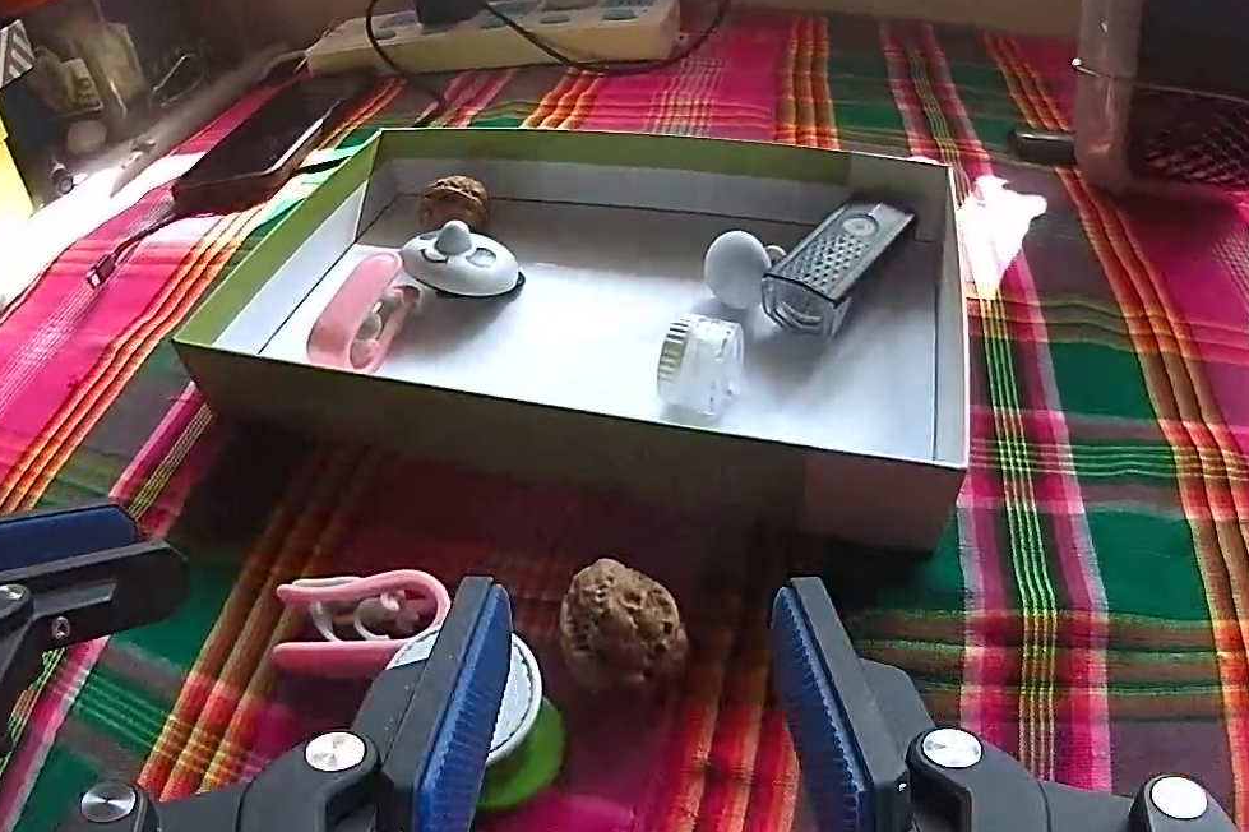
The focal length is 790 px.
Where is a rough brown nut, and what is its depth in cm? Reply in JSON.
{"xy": [621, 620], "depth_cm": 15.8}
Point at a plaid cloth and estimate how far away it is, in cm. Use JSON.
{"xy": [1245, 546], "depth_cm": 18.0}
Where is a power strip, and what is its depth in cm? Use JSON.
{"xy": [635, 22], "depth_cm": 43.9}
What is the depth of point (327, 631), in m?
0.177
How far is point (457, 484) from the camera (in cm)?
22.2
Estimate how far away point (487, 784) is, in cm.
15.6
